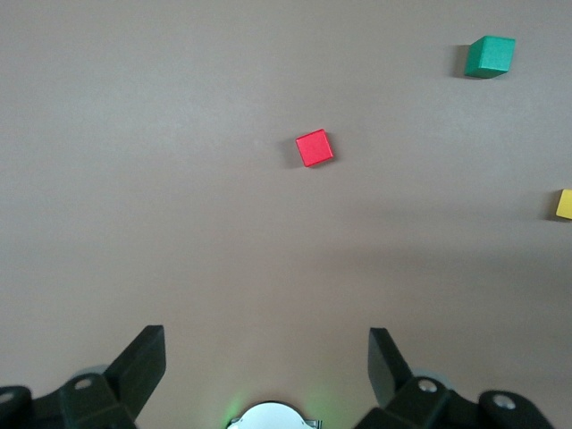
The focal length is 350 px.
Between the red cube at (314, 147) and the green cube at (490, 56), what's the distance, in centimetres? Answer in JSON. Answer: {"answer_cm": 31.2}
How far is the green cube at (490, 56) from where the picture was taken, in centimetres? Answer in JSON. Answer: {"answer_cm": 54.5}
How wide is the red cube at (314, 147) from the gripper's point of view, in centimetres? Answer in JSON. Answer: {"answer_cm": 5.3}
